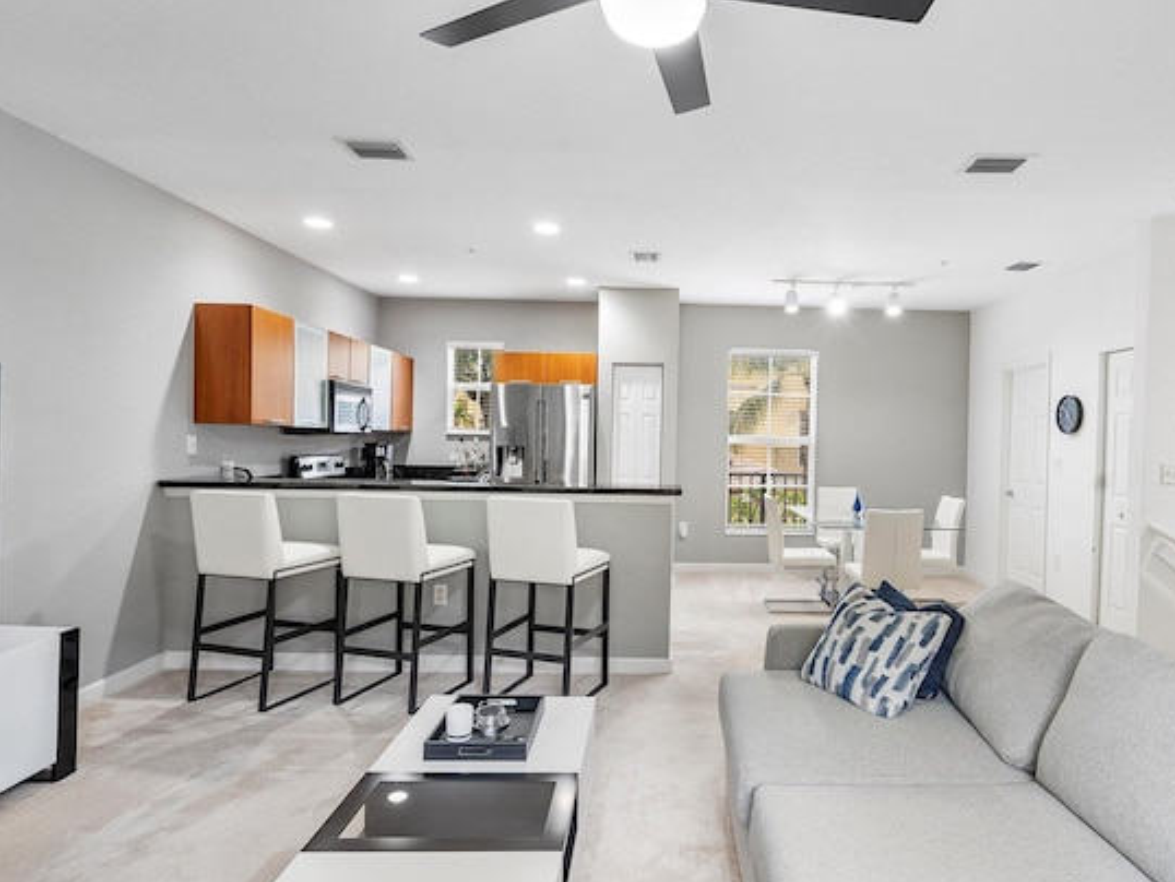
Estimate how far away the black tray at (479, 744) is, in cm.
212.1
